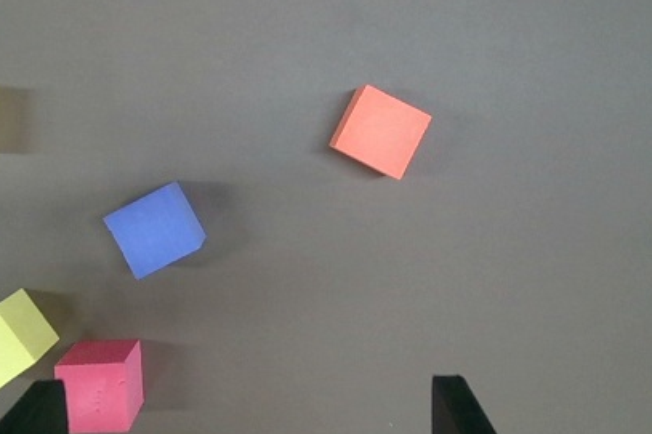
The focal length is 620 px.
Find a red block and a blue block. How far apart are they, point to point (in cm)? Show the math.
Red block: pixel (100, 372), depth ≈ 52.7 cm
Blue block: pixel (156, 231), depth ≈ 51.9 cm
Offset in the image plane ≈ 13.1 cm
Depth offset = 52.7 - 51.9 = 0.8 cm
Total distance = sqrt(offset in the image plane^2 + depth offset^2) = sqrt(13.1^2 + 0.8^2) = 13.1 cm
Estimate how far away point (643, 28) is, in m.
0.572
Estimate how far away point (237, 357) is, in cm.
58.6
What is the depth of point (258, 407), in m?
0.589
